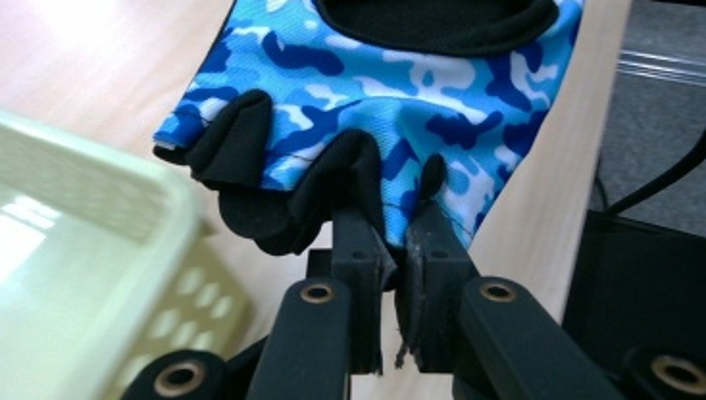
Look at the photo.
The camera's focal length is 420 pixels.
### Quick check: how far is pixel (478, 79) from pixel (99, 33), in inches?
12.7 inches.

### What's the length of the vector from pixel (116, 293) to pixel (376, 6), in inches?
6.9 inches.

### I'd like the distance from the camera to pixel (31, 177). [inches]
7.8 inches.

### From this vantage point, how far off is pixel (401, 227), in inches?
3.3 inches.

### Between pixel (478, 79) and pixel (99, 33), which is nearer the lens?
Pixel (478, 79).

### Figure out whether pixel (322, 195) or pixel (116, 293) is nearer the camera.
Pixel (322, 195).

